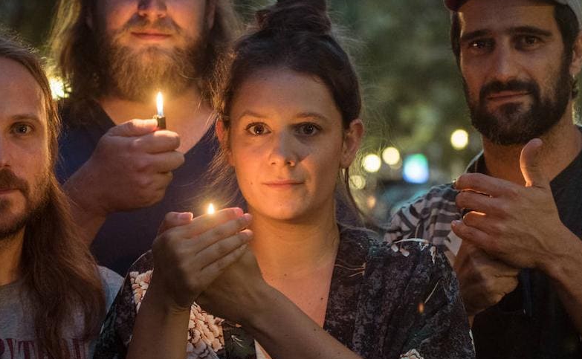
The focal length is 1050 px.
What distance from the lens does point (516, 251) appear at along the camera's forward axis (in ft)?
10.1

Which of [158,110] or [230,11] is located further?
[230,11]

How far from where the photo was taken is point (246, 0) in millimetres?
7113

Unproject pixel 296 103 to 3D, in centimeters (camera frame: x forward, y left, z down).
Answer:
(296, -1, -21)

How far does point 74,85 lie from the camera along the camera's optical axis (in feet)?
14.7

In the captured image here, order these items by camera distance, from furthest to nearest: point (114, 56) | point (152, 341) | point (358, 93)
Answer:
point (114, 56), point (358, 93), point (152, 341)

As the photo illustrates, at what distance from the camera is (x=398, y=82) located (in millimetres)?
30749

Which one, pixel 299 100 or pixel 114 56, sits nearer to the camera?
pixel 299 100

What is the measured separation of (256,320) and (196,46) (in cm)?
189

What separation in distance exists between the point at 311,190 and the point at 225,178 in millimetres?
763

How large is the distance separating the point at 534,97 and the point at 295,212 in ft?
3.40

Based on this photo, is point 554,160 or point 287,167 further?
point 554,160

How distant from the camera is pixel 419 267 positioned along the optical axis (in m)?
2.90

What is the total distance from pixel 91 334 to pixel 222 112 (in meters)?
0.77

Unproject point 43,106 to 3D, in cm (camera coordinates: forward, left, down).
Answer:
(326, 77, -23)

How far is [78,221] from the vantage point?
12.1 feet

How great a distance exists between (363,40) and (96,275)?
48.1 inches

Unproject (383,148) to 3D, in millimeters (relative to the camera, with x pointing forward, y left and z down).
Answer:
(4640, -410, -138)

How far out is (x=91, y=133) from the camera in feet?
13.9

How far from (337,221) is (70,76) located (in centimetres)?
178

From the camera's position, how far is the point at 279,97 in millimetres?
2961

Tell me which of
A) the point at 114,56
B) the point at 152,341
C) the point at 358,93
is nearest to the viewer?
the point at 152,341

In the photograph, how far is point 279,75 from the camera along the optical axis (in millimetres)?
3006
